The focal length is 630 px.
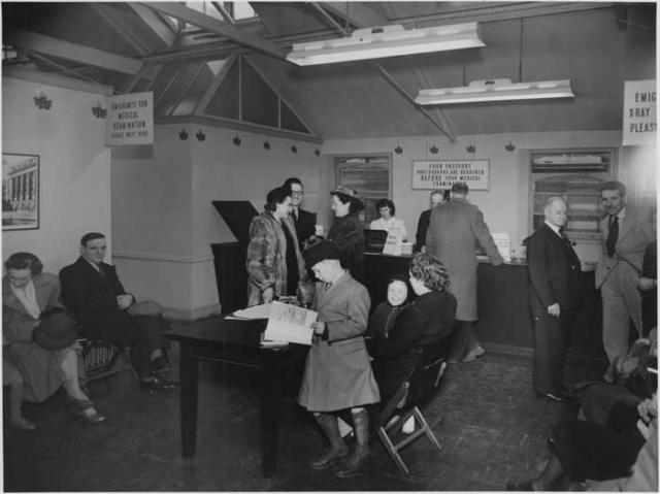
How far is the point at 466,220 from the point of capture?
6.03 metres

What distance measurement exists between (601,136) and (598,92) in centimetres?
90

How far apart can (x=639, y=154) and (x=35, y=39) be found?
7191 mm

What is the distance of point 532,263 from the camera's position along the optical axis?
4.98 m

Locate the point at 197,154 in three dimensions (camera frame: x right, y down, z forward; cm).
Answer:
(-164, -115, 783)

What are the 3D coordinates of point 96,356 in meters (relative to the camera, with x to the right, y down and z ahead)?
(-1.94, 0.91, 5.27)

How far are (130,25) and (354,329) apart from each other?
5505mm

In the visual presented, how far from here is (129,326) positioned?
5.25 metres

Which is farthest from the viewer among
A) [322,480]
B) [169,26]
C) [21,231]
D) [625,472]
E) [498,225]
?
[498,225]

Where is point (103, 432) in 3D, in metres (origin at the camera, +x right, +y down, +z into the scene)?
(-1.55, 1.27, 4.34)

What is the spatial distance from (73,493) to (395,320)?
205cm

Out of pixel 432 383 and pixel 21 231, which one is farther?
pixel 21 231

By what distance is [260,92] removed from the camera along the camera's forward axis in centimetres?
891

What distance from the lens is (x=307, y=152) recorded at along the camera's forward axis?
33.3 ft

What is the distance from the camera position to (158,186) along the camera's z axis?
26.2 feet

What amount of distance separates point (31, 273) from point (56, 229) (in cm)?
77

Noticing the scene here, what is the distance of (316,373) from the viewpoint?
366 centimetres

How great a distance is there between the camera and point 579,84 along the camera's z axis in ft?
25.6

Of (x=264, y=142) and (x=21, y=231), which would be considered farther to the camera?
(x=264, y=142)

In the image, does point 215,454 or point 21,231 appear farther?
point 21,231

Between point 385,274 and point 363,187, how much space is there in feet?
12.1

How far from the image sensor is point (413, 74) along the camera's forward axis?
26.9 feet

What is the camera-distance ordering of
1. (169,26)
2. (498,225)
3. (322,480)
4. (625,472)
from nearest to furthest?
(625,472), (322,480), (169,26), (498,225)
